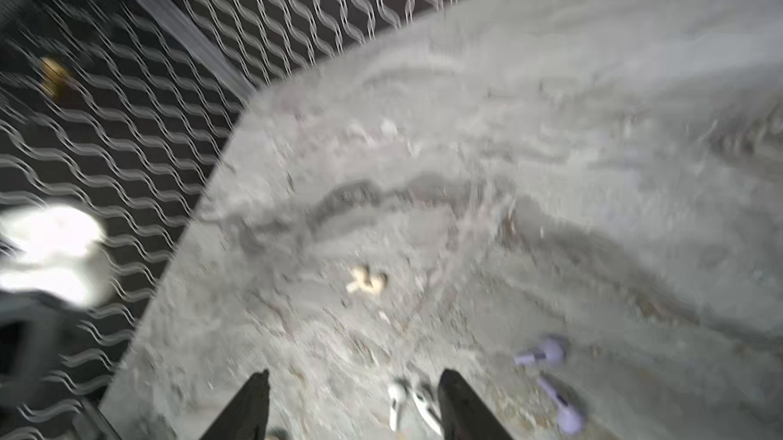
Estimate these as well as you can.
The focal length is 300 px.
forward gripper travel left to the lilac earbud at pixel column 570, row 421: 4.9 centimeters
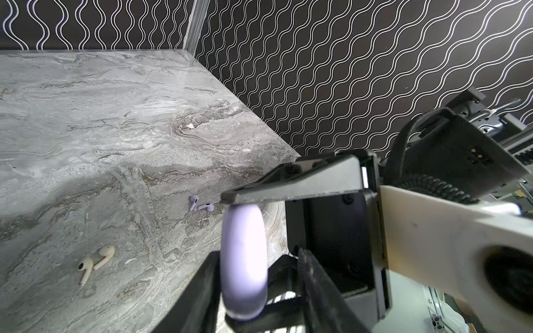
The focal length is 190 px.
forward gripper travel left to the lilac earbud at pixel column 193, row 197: 25.6 centimeters
